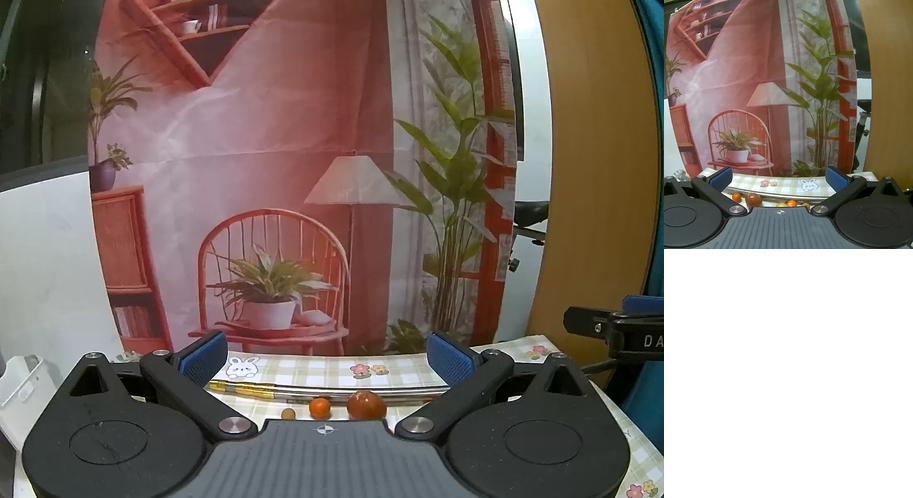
range to the spot at pixel column 681, row 48 = 64.8cm
sensor-to-large reddish-brown fruit @ column 752, row 199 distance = 43.5cm
camera-nearest of the spot at pixel column 751, row 106 and the small orange fruit @ column 736, row 196 = The small orange fruit @ column 736, row 196
camera range to the spot at pixel column 813, row 76 = 69.3cm
